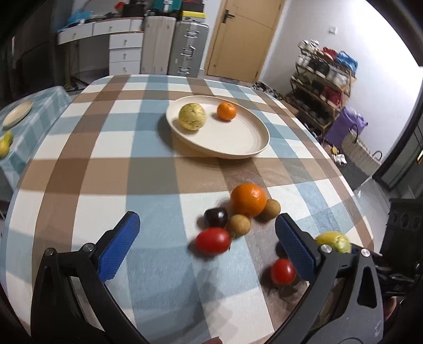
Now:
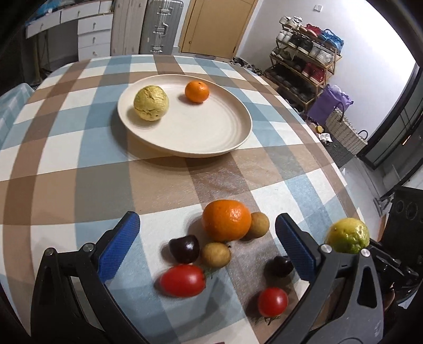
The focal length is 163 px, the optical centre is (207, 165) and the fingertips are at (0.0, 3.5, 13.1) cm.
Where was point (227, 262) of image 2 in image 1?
[247, 231]
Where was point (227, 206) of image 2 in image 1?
[249, 186]
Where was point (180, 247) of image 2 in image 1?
[213, 214]
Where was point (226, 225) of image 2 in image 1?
[249, 198]
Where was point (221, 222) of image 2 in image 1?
[245, 196]
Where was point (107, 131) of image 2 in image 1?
[155, 134]
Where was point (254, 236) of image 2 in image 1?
[269, 216]
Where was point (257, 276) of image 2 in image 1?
[271, 249]
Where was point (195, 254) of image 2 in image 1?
[224, 221]
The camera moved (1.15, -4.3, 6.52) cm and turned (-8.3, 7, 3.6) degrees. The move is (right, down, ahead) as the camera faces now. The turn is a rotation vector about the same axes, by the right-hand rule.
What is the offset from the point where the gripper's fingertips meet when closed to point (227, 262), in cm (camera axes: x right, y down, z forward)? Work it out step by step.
In image 1: (247, 231)
Lens distortion: too large to triangulate
Depth by eye ≈ 13.5 cm
Right of the camera ≈ 1.9 cm
Down from the camera ≈ 9.3 cm
Offset = (right, down, depth) - fingertips = (1.9, 9.3, 13.5) - (0.0, 3.5, 13.1) = (1.9, 5.8, 0.4) cm
Would the fingertips close on that exact spot? no
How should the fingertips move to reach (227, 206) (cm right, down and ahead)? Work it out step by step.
In image 1: (249, 186)
Lens distortion: small
Without the rotation = (249, 186) rotated by (8.3, -7, -3.6) degrees = (229, 160)
Shift in y = 160 - 206 = -46 px
Pixels from centre = 160 - 165 = -5 px
Depth = (focal length · move down - pixels from centre · move ahead) / shift = (163 · (-4.3) - (-5) · 6.52) / (-46) = (-700.9 - (-32.6)) / (-46) = -668.3 / (-46) = 14.5 cm
Right of the camera = (x - centre x) · depth / focal length = (227 - 207) · 14.5 / 163 = 1.8 cm
Down from the camera = (y - centre y) · depth / focal length = (206 - 165) · 14.5 / 163 = 3.6 cm
Offset = (right, down, depth) - fingertips = (1.8, 3.6, 14.5) - (0.0, 3.5, 13.1) = (1.8, 0.1, 1.4) cm
Would the fingertips close on that exact spot? maybe
